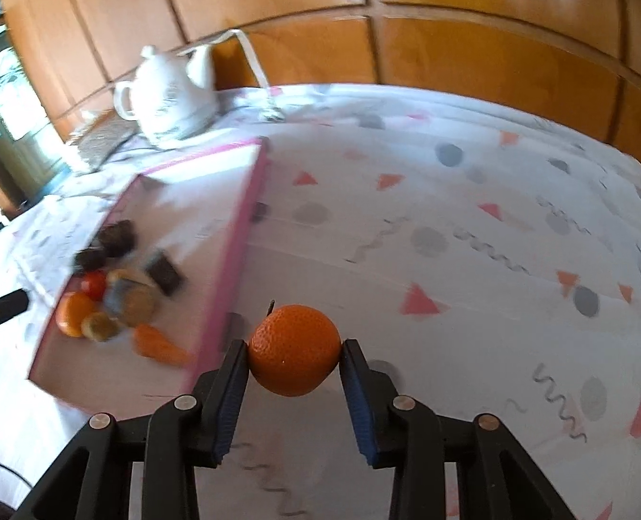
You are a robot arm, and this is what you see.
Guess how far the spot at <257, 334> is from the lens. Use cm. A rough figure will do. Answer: 11 cm
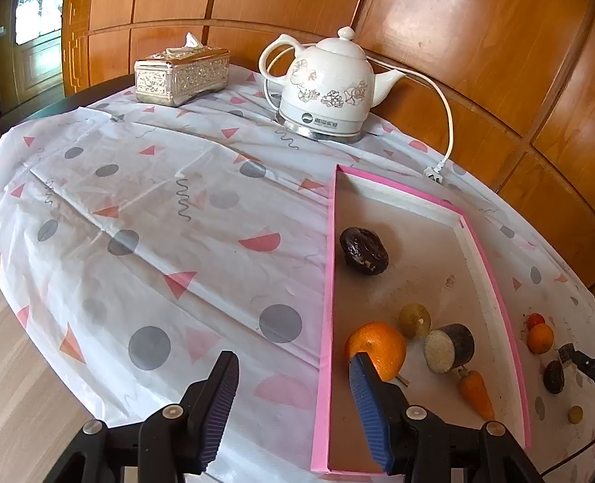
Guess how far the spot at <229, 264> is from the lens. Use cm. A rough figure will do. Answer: 22 cm
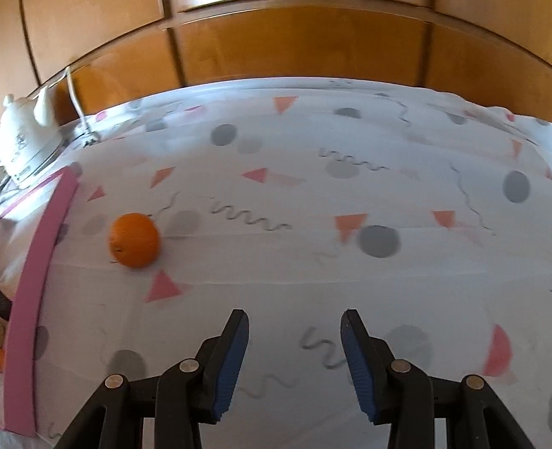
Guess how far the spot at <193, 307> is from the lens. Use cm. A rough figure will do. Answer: 15 cm
